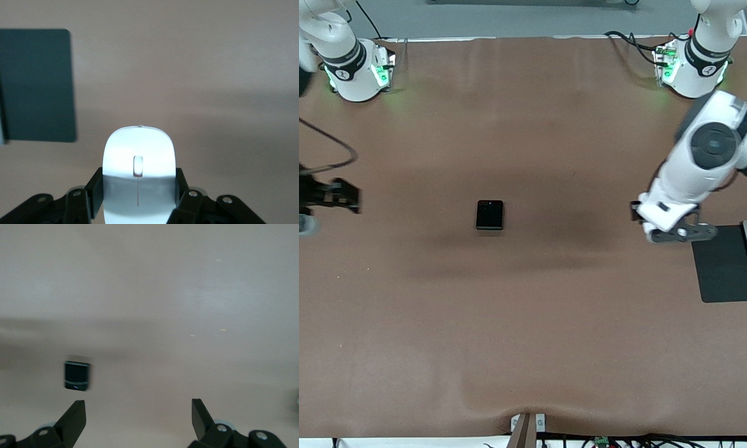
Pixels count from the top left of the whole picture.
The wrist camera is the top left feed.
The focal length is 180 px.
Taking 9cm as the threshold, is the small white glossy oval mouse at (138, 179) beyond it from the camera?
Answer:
yes
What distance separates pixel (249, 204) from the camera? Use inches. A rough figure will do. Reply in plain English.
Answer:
Looking through the camera, pixel (249, 204) is about 14in away.
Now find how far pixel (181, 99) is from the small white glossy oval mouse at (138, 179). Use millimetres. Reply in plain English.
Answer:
Pixel (181, 99) lies at a distance from the small white glossy oval mouse at (138, 179) of about 208mm.
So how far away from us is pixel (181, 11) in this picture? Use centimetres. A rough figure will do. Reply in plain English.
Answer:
The camera sees pixel (181, 11) at a depth of 29cm.
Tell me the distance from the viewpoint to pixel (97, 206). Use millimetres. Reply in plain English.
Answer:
Pixel (97, 206) appears at a camera distance of 132mm.
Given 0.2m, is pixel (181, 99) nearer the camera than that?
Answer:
no
